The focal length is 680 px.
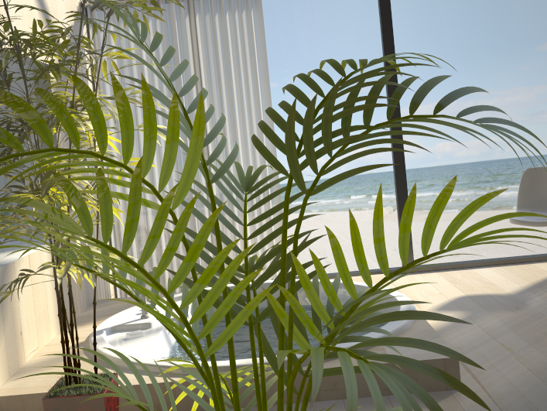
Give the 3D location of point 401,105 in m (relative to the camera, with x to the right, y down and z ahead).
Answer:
(2.77, -2.16, 14.85)

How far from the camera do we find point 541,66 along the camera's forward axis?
46.7 feet

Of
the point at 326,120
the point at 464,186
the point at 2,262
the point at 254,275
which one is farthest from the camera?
the point at 464,186

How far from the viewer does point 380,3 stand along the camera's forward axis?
4681 millimetres

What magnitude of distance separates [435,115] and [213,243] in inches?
146

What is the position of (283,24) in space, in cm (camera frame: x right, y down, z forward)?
(22, -394, 1475)

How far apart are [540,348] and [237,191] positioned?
7.14 feet

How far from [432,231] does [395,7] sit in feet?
47.6

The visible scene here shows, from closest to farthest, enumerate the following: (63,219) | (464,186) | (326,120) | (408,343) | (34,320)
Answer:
(63,219) < (408,343) < (326,120) < (34,320) < (464,186)

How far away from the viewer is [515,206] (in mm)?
14680

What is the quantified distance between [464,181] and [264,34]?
11.1 meters

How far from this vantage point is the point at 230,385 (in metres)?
2.67

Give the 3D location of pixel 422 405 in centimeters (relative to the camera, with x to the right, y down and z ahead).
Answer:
(54, 72, 255)

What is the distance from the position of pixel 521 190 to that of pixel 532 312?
1.16 m

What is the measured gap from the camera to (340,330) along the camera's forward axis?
116 centimetres

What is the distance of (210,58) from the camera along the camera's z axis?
4596 mm

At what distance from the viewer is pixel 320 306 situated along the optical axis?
3.61 feet

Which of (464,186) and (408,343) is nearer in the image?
(408,343)

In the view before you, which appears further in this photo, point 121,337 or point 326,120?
point 121,337

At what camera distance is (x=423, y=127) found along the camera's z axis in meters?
1.03

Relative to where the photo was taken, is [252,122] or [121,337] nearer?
[121,337]

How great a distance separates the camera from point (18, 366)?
2.99m

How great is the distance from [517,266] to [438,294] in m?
0.89
